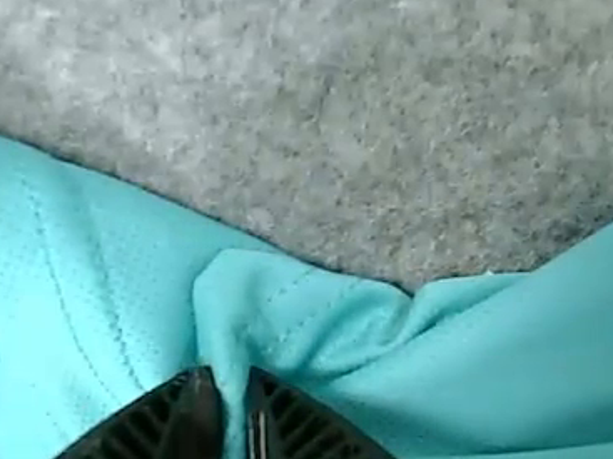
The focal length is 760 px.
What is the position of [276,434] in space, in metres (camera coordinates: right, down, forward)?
(-0.004, 0.030, 0.110)

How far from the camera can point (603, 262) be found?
12.3 cm

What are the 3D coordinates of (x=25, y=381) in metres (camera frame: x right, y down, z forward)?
(-0.048, 0.026, 0.126)

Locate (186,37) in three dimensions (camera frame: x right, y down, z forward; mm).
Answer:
(-19, -30, 118)

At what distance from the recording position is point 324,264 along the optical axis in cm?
12.8

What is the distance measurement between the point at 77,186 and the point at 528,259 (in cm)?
7.6

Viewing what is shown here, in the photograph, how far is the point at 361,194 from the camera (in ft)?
0.417

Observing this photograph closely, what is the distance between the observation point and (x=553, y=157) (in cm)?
12.7

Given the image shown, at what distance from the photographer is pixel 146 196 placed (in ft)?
0.400

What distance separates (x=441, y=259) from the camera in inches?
5.13

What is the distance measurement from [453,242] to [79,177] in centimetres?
6.3

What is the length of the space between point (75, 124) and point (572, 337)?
87 mm

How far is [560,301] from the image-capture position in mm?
124

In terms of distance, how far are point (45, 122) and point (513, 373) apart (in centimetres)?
8.6

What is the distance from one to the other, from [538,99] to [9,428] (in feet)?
0.340

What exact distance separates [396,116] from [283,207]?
2.3cm

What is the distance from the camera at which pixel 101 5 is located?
0.116 metres

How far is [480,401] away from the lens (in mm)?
127
